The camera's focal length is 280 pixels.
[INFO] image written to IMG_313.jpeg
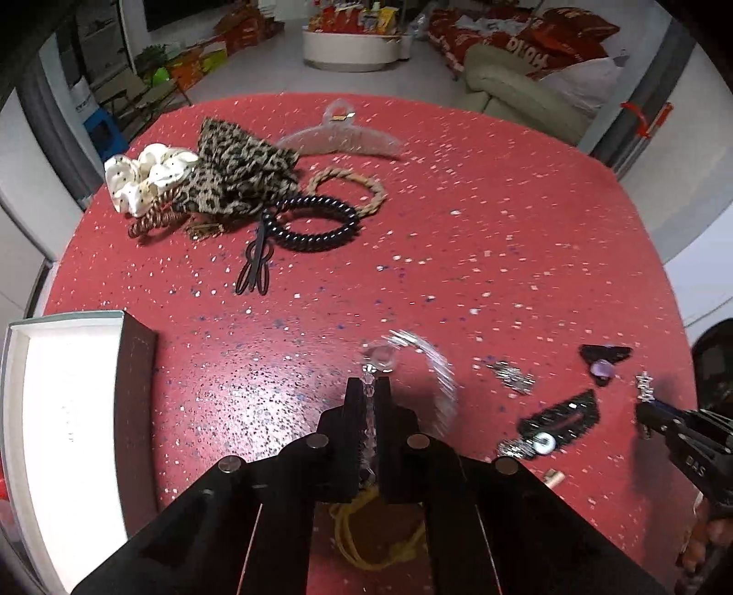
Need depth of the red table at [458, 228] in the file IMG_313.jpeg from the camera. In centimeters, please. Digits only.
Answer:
20.1
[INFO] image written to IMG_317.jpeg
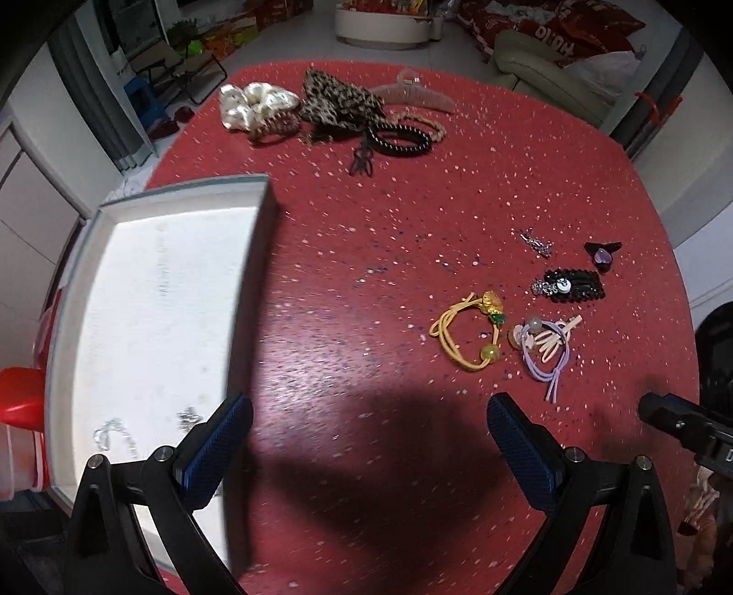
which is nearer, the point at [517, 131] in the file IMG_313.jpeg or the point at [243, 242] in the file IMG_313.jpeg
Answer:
point at [243, 242] in the file IMG_313.jpeg
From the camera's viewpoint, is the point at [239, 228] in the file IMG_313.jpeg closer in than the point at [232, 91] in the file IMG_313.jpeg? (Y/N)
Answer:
Y.
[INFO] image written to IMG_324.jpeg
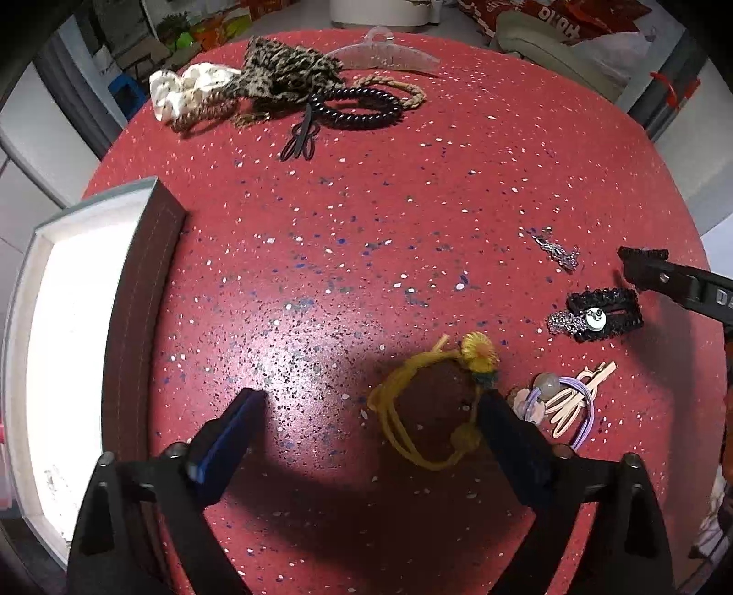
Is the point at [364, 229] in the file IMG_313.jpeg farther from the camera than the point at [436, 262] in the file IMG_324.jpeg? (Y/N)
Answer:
Y.
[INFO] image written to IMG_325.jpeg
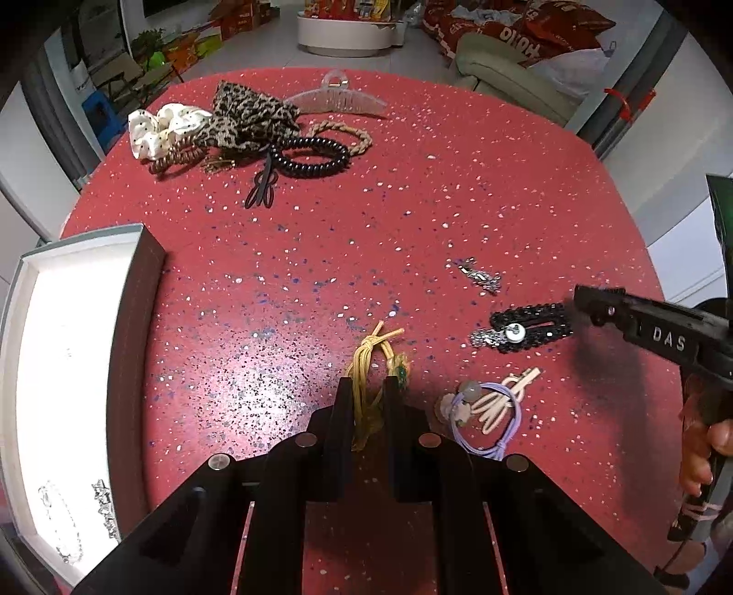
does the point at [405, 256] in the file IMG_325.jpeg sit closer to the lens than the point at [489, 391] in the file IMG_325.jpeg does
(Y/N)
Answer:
N.
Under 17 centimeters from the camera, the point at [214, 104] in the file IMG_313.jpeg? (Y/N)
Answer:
N.
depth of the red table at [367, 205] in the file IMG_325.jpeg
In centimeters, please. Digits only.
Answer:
19.7
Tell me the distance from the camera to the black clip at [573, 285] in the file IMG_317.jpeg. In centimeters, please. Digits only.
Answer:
19.9
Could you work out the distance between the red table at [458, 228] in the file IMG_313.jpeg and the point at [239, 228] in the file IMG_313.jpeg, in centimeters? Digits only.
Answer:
16.2
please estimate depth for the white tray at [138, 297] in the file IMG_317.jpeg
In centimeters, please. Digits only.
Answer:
17.8
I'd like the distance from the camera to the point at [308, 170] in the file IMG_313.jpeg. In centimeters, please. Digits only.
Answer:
21.1
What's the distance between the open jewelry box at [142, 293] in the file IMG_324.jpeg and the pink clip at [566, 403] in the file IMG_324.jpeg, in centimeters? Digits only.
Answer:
21.9
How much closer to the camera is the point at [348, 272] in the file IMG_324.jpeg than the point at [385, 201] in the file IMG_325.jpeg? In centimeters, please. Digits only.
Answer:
6.9
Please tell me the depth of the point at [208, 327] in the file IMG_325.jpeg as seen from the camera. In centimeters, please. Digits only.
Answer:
15.0
